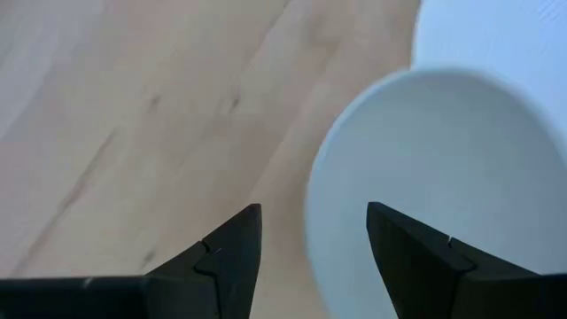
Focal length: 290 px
* **the spot at column 18, row 248 distance from viewpoint:** 6.3 in.
* **distance camera to the spot at column 551, row 93:** 9.0 in.
* **camera depth of the spot at column 225, row 196:** 7.1 in.
* **the spot at column 305, row 292 observed depth:** 7.3 in.
* **camera-to-spot at column 382, row 39 distance:** 8.2 in.
* **distance from the spot at column 382, row 39 to the spot at column 305, row 292:** 7.3 in.
* **sensor-to-spot at column 167, row 168 distance:** 6.9 in.
* **the spot at column 135, row 151 camera depth:** 6.8 in.
